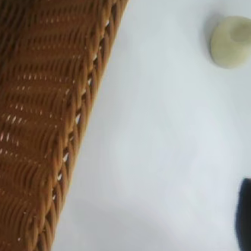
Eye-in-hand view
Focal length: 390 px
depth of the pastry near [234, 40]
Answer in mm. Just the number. 429
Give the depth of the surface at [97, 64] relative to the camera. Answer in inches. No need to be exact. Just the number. 9
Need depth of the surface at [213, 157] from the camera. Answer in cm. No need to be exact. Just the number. 48
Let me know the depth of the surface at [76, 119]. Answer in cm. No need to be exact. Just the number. 22
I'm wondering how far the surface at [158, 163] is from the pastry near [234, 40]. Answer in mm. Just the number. 156
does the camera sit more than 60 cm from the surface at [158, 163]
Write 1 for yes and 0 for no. 0
